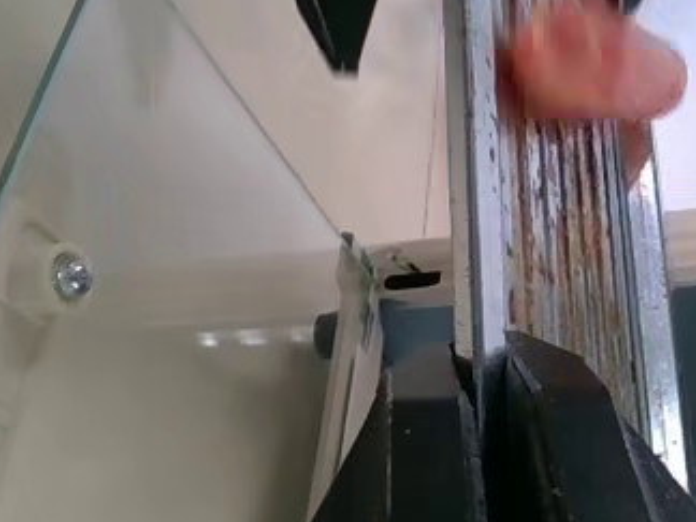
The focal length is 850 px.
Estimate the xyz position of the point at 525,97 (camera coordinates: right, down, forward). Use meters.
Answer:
(0.025, -0.023, 0.118)

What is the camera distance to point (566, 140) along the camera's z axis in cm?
13.4

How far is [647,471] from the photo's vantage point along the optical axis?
6.7cm

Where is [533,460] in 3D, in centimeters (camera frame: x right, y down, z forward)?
(1.5, 1.6, 6.7)

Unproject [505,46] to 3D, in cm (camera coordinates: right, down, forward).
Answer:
(2.2, -3.0, 11.8)

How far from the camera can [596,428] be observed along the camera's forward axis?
69mm

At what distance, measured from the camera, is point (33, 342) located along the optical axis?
22.2 cm

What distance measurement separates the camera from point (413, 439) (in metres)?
0.07

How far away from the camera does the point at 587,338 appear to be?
143 millimetres

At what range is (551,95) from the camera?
0.12 meters

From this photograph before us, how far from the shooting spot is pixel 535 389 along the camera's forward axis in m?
0.07

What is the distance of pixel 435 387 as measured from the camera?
78mm
